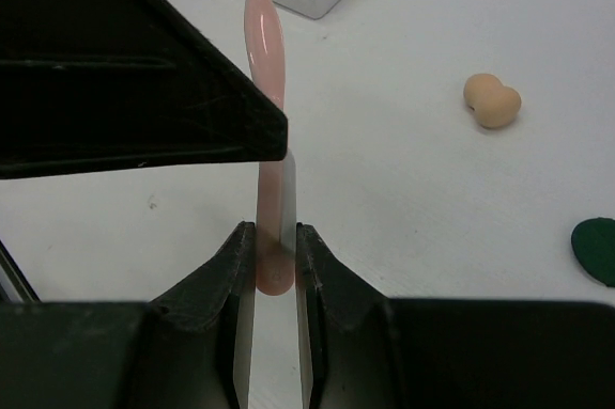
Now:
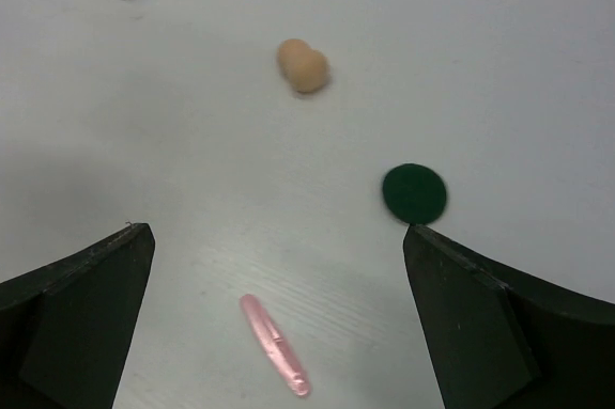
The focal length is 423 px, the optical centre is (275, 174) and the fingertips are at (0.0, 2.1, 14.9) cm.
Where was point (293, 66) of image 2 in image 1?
[482, 101]
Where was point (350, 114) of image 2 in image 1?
[538, 156]
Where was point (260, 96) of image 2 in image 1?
[441, 126]
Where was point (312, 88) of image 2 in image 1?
[499, 124]
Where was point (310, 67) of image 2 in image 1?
[502, 105]
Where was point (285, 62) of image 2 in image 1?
[473, 96]
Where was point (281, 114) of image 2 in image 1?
[464, 148]
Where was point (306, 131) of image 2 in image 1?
[488, 167]
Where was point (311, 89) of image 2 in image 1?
[498, 125]
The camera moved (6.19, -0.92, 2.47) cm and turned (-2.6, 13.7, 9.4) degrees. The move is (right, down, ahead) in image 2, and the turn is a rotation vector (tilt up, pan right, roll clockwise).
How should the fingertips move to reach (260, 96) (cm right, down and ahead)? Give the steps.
Same point in image 1: (441, 126)
Lens distortion: small
Corrected for the turn = (441, 126) rotated by (2.6, -13.7, -9.4) degrees = (323, 93)
Parallax in x = 323 - 260 = 63 px
Pixels from centre = 323 - 275 = 48 px
Depth = (focal length * move right - pixels from centre * move ahead) / parallax = (423 * 6.19 - 48 * 2.47) / 63 = (2618.37 - 118.56) / 63 = 2499.81 / 63 = 39.7 cm
Right of the camera = (x - centre x) * depth / focal length = (260 - 275) * 39.7 / 423 = -1.4 cm
Down from the camera = (y - centre y) * depth / focal length = (96 - 174) * 39.7 / 423 = -7.3 cm
From the fingertips = (right, down, depth) - fingertips = (-1.4, -7.3, 39.7) - (0.0, 2.1, 14.9) = (-1.4, -9.4, 24.8) cm
Between the fingers? no
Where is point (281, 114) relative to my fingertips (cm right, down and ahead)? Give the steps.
Same point in image 1: (464, 148)
Lens distortion: small
Corrected for the turn = (464, 148) rotated by (2.6, -13.7, -9.4) degrees = (346, 111)
Parallax in x = 346 - 281 = 65 px
Pixels from centre = 346 - 275 = 71 px
Depth = (focal length * move right - pixels from centre * move ahead) / parallax = (423 * 6.19 - 71 * 2.47) / 65 = (2618.37 - 175.37) / 65 = 2443 / 65 = 37.6 cm
Right of the camera = (x - centre x) * depth / focal length = (281 - 275) * 37.6 / 423 = 0.5 cm
Down from the camera = (y - centre y) * depth / focal length = (114 - 174) * 37.6 / 423 = -5.3 cm
From the fingertips = (right, down, depth) - fingertips = (0.5, -5.3, 37.6) - (0.0, 2.1, 14.9) = (0.5, -7.4, 22.7) cm
Between the fingers? no
